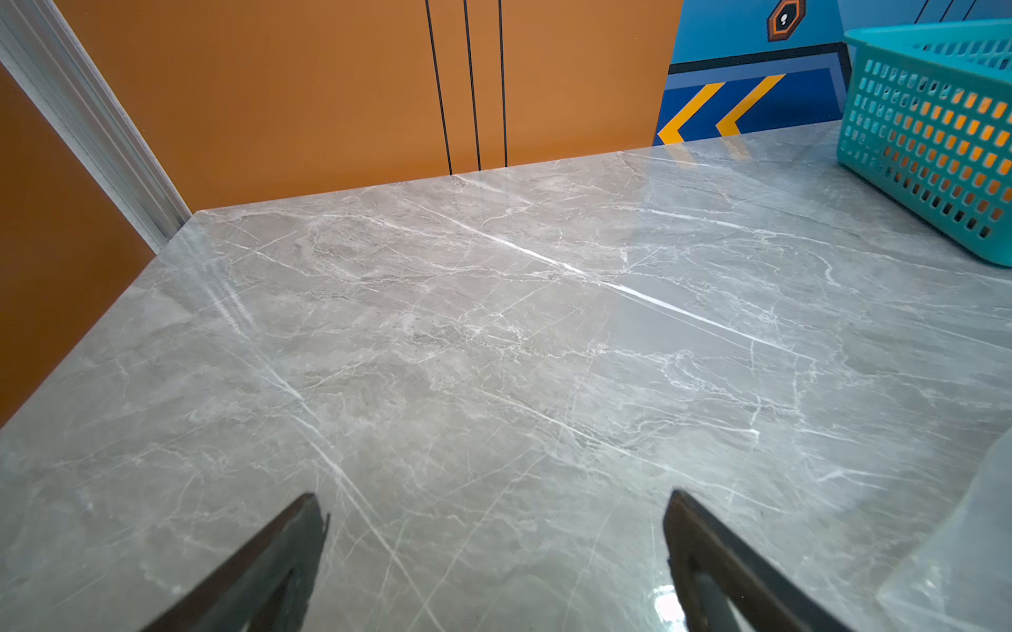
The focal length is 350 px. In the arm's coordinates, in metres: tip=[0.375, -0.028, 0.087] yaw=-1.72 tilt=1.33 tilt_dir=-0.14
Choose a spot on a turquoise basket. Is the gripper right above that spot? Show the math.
Turquoise basket: pixel (908, 159)
Going straight down, the gripper lands at: (505, 590)
Offset right in the picture ~ 0.343 m
Offset up in the picture ~ 0.259 m
Picture right, in the arm's axes = (cos(yaw), sin(yaw)) = (cos(-1.72), sin(-1.72)) = (-0.149, -0.989)
Picture up, in the arm's axes = (-sin(yaw), cos(yaw)) = (0.989, -0.149)
Move = offset right * picture right + offset up * picture up = 0.343 * (-0.149, -0.989) + 0.259 * (0.989, -0.149) = (0.205, -0.378) m
New position = tip + move = (0.375, -0.028) + (0.205, -0.378) = (0.580, -0.406) m
Distance to move = sqrt(0.205**2 + (-0.378)**2) = 0.430 m
Lined up (within 0.02 m)? 0.430 >= 0.02, so no
